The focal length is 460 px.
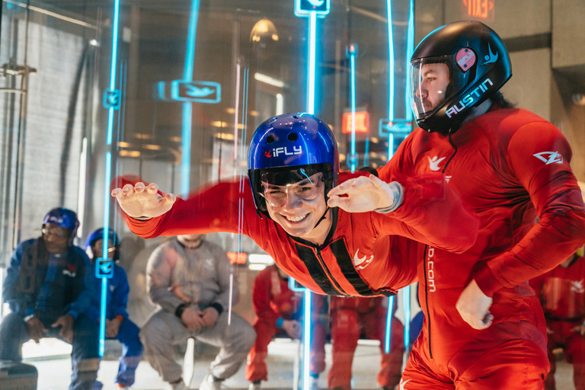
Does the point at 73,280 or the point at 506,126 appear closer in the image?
the point at 506,126

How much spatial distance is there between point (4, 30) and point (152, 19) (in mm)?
804

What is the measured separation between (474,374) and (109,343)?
1994 mm

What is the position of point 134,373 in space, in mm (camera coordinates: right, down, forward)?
(-858, 970, 2484)

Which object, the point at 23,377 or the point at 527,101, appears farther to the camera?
the point at 23,377

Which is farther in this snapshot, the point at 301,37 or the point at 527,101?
the point at 301,37

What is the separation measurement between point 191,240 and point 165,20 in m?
1.21

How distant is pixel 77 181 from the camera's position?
8.39 ft

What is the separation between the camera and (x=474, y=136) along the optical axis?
135cm

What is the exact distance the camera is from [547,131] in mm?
1292

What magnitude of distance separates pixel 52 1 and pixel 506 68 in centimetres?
241

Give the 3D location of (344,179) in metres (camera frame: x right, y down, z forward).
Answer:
(0.17, -0.05, 1.46)

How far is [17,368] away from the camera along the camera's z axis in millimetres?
2436

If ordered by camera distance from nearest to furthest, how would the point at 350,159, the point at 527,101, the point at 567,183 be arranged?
1. the point at 567,183
2. the point at 527,101
3. the point at 350,159

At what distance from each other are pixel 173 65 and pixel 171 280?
118 cm

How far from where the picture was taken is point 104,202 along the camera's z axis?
8.29ft

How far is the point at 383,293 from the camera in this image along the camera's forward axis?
1692 mm

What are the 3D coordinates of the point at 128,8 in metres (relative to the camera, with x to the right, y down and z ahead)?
(-0.90, -1.02, 2.51)

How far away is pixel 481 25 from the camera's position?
1406 mm

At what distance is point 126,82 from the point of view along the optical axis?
98.3 inches

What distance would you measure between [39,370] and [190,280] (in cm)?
92

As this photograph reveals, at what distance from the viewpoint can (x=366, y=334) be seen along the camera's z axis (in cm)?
267

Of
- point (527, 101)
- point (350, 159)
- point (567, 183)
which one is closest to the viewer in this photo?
point (567, 183)
